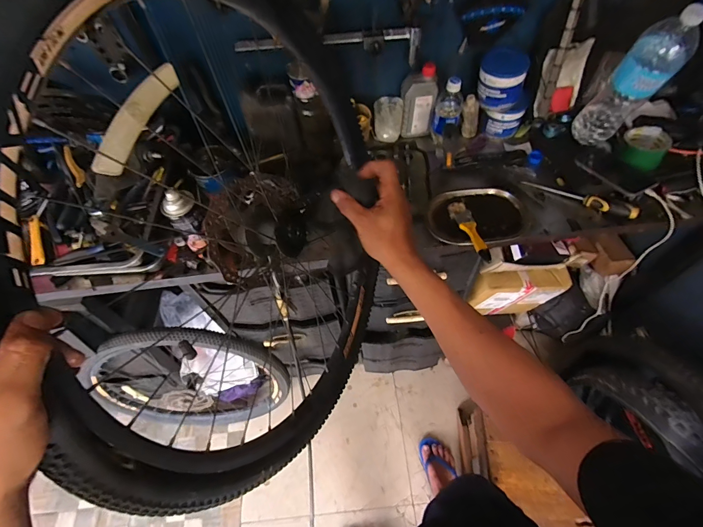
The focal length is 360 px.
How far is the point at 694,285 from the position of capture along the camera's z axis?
3.055 feet

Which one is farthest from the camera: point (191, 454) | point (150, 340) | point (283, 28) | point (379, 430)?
point (379, 430)

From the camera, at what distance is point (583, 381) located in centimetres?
111.0

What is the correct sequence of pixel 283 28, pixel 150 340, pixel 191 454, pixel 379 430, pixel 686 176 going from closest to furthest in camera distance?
pixel 191 454
pixel 283 28
pixel 686 176
pixel 150 340
pixel 379 430

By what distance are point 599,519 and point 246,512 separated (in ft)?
4.338

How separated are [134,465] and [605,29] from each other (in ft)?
3.885

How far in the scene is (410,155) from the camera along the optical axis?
2.995ft

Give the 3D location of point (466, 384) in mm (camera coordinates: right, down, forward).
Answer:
(134, 141, 419)

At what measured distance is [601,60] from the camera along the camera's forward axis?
2.707ft

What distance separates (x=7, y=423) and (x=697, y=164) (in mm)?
1127

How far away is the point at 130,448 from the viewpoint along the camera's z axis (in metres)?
0.305

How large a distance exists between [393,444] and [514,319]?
0.678 meters

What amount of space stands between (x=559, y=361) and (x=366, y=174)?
130.1 centimetres

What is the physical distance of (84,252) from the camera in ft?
2.363

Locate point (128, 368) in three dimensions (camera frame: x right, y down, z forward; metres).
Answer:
(-0.718, 0.340, 1.156)

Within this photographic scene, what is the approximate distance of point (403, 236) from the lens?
0.430m

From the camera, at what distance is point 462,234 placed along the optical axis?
766mm

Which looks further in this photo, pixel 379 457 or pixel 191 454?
pixel 379 457

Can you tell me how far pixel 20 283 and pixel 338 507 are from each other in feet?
4.335

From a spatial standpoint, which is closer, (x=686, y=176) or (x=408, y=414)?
(x=686, y=176)

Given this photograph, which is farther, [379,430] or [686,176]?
[379,430]

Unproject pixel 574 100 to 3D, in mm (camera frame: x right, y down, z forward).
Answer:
(555, -405, 891)

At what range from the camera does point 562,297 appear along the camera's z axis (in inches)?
47.18
